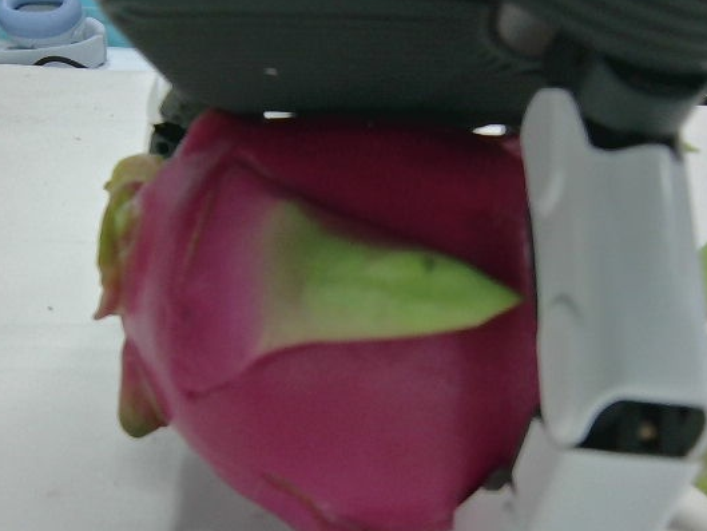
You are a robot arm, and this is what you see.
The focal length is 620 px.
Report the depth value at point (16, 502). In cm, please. 17.0 cm
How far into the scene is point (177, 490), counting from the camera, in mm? 177 mm
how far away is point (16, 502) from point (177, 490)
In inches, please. 1.7 in
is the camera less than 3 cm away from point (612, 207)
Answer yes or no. no
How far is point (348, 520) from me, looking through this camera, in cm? 10.9 cm
